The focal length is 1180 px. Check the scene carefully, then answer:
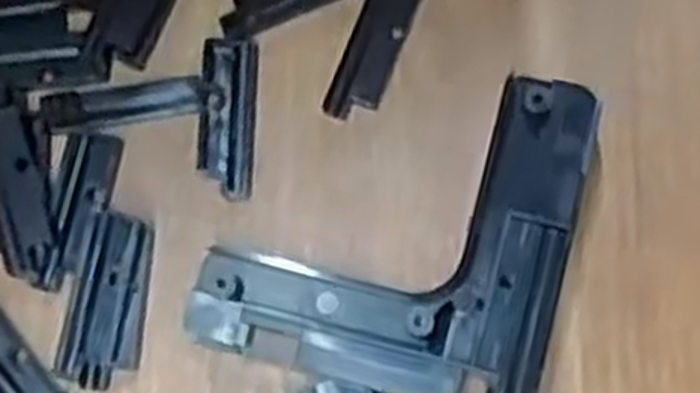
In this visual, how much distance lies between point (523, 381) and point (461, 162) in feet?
0.168

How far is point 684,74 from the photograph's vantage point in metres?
0.262

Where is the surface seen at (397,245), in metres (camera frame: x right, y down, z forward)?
(0.010, 0.011, 0.261)

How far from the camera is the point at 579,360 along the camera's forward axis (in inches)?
10.04

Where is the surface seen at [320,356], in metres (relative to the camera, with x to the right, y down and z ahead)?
(-0.006, 0.033, 0.242)

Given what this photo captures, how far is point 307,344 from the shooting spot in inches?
9.56

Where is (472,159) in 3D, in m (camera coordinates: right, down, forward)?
(0.027, -0.008, 0.262)

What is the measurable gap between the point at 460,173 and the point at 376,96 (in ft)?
0.084

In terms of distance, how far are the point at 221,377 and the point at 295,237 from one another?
0.112 ft

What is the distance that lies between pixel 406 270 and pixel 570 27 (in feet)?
0.219

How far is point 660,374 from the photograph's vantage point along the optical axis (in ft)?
0.829

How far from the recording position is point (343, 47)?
10.49 inches

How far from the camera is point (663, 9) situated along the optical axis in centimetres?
26.5

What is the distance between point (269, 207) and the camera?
10.30 inches

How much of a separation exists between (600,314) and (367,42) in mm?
80

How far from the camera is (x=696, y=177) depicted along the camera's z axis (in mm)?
257

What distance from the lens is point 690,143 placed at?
0.259m

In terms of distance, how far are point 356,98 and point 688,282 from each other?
0.083 meters
